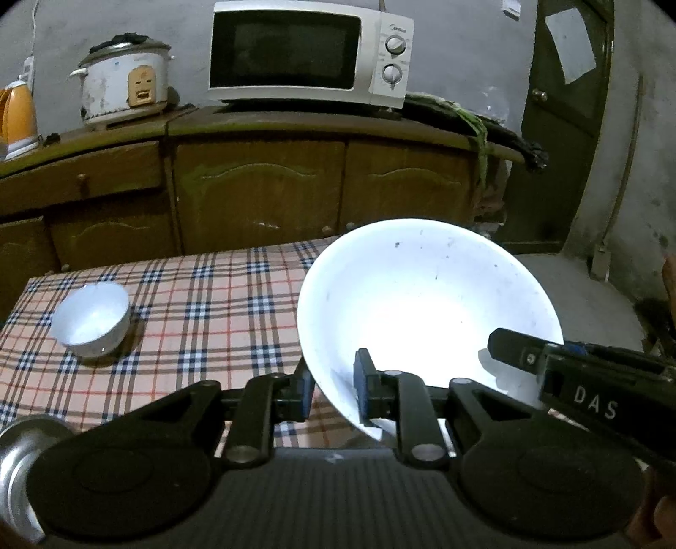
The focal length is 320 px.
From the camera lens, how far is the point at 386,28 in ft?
1.723

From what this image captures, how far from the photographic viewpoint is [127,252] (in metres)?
0.641

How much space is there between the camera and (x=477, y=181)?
29.19 inches

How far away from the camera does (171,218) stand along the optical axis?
63.2cm

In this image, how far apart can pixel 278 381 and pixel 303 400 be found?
1.1 cm

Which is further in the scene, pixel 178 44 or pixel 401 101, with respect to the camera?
pixel 178 44

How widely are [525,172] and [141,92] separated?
1686mm

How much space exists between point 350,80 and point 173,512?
2.487 ft

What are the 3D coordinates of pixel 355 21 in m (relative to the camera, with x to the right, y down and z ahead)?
(0.041, -0.589, 0.509)

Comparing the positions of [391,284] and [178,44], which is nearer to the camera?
[391,284]

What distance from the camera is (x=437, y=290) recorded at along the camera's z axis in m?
0.205

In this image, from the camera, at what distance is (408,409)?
7.9 cm

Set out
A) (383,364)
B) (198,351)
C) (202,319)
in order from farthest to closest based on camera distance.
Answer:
(202,319) > (198,351) > (383,364)

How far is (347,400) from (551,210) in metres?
2.040

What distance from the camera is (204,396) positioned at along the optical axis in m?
0.085

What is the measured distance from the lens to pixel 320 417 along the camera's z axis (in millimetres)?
334

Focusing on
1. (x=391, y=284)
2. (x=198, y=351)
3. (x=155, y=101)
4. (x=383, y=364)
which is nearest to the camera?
(x=383, y=364)

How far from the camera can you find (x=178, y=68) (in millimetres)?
765

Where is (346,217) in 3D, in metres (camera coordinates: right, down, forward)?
(0.021, -0.167, 0.724)

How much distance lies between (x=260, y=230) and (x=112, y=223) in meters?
0.367

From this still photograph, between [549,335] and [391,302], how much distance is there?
0.333 ft

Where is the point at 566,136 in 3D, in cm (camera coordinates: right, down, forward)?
(129.6, -86.1, 128.0)

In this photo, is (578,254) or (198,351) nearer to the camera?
(198,351)
